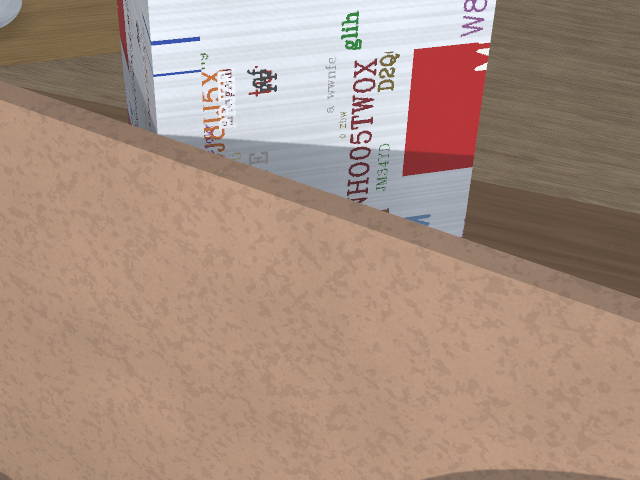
Of pixel <504, 286> and pixel <93, 89>, the lower depth value goes to pixel <504, 286>.
The distance between the lens and pixel <87, 437> is 296 mm.
Looking through the camera, pixel <369, 192> is about 251 mm away.
Pixel <26, 253> appears at a camera distance of 262 mm.
Looking through the camera, pixel <523, 225> is about 484 mm away.
